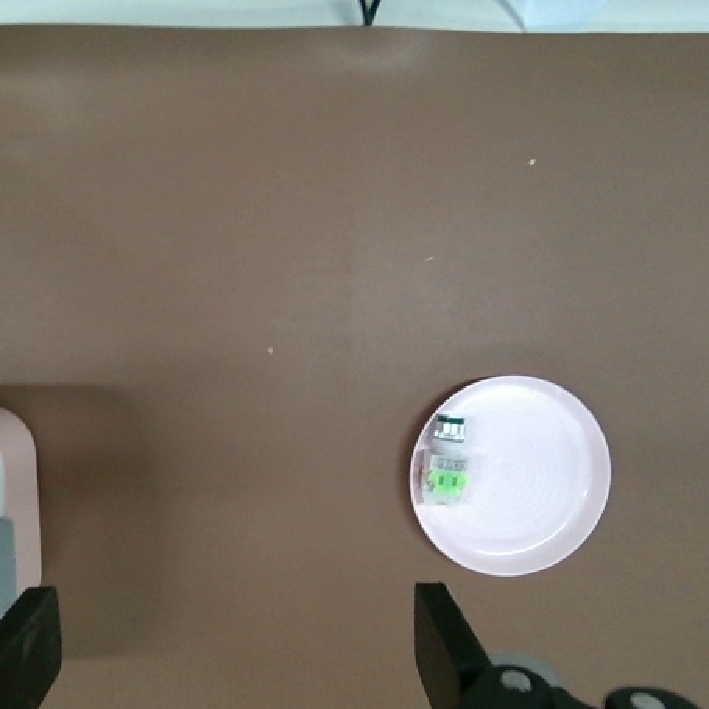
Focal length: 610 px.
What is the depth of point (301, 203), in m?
0.547
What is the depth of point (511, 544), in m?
0.567
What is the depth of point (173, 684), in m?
0.569
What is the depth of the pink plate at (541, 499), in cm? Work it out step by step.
Actual size ≈ 18.8 cm
Edges: (410, 476), (610, 476)
Apparent size = 610 − 410 = 200 px
Depth = focal length × actual size ÷ apparent size = 610 × 18.8 ÷ 200 = 57.3 cm
